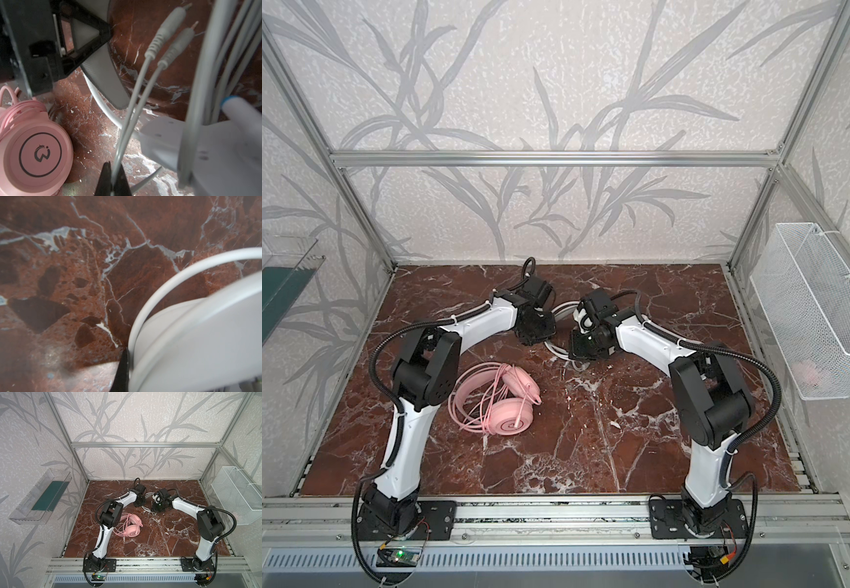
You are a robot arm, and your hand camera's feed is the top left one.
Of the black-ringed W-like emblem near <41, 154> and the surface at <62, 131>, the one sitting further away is the surface at <62, 131>.
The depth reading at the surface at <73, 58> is 4.1 inches.
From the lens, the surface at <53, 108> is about 8.3 inches away.
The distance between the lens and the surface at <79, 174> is 8.3 inches.
